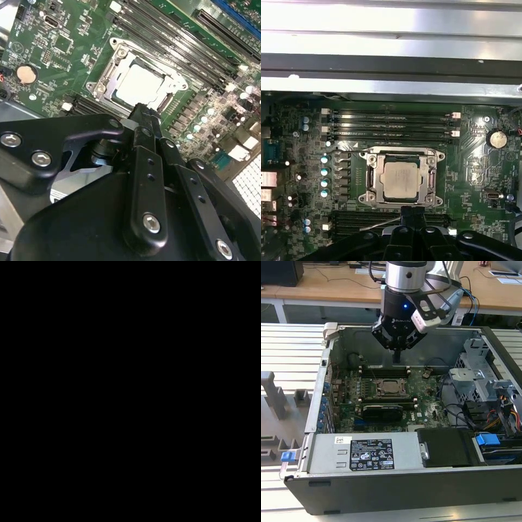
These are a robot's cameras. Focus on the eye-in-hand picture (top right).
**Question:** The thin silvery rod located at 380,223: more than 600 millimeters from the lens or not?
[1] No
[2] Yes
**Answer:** 1

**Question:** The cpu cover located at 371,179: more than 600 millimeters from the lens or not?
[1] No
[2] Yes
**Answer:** 1

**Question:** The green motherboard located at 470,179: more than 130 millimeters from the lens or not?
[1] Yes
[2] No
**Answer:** 1

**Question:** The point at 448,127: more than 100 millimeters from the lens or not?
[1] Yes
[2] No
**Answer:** 1

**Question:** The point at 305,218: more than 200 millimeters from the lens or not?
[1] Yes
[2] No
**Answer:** 1

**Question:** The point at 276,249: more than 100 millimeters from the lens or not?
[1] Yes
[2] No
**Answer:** 1

